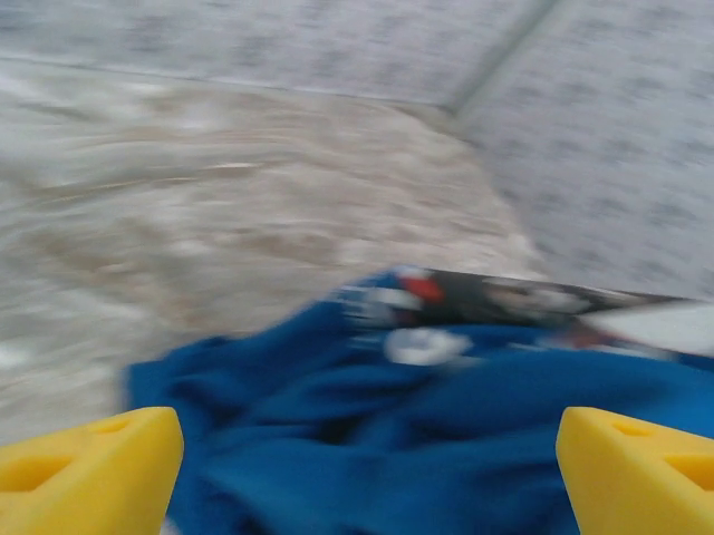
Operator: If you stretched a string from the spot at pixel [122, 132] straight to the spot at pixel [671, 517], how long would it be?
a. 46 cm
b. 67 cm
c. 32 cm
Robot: a
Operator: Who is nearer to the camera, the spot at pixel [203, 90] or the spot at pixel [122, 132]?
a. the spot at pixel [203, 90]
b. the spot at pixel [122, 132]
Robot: b
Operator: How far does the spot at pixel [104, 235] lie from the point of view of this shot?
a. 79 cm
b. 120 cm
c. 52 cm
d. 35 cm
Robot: d
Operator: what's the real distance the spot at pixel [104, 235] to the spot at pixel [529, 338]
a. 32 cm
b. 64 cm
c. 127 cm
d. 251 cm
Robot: a
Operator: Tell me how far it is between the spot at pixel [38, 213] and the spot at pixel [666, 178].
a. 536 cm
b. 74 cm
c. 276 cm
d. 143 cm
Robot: b
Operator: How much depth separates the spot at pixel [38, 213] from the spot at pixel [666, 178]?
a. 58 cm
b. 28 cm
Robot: b
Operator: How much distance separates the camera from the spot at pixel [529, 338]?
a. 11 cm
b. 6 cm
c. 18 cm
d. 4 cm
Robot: c
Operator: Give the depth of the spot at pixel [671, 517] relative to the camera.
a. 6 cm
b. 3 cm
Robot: a
